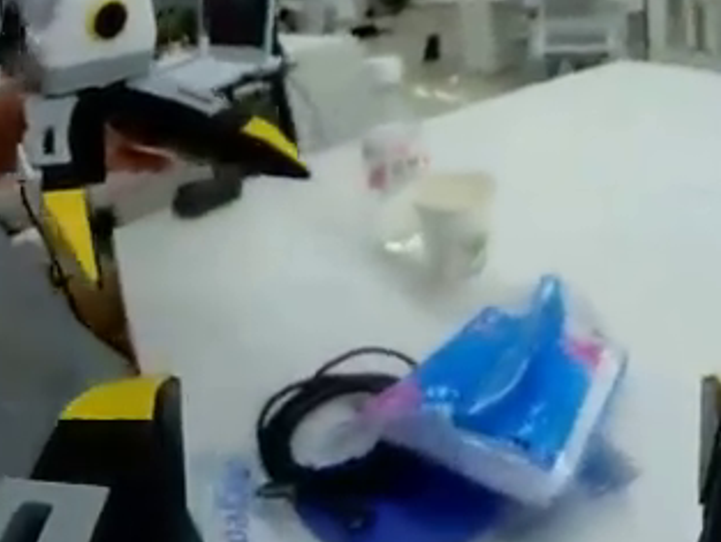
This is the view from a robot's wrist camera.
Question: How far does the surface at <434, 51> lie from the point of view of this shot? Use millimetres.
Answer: 4562

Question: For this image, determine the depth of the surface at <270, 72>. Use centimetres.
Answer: 71.3

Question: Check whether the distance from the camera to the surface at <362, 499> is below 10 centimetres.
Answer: No.

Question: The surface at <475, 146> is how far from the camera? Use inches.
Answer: 25.9

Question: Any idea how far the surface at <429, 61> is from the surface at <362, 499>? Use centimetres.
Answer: 495.3

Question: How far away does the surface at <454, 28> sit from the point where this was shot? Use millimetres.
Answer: 4314

